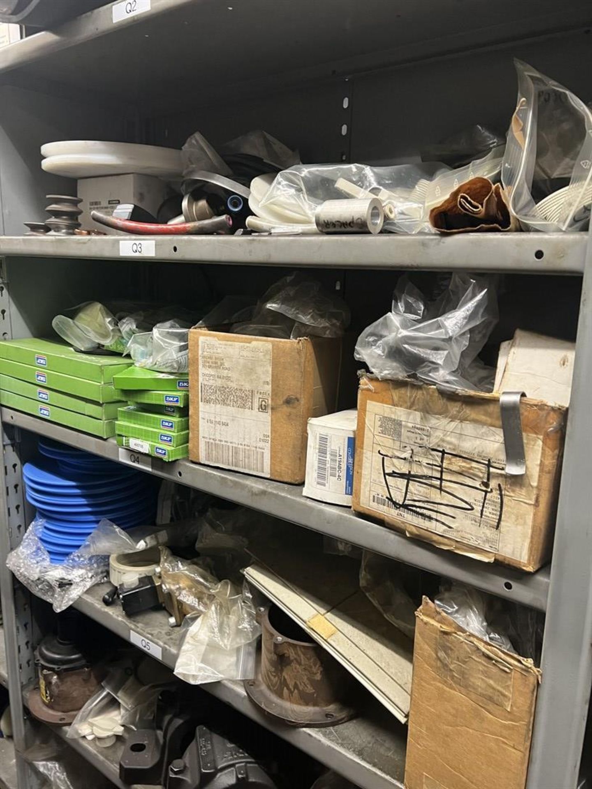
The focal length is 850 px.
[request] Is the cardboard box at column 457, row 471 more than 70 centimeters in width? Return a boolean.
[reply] false
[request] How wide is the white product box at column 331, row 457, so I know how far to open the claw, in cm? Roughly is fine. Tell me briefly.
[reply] The white product box at column 331, row 457 is roughly 7 centimeters across.
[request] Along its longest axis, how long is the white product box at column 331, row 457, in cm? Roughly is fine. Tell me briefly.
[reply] In real life, the white product box at column 331, row 457 is about 13 centimeters long.
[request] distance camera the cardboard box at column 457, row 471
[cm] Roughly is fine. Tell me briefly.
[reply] The cardboard box at column 457, row 471 lies at roughly 110 centimeters from the camera.
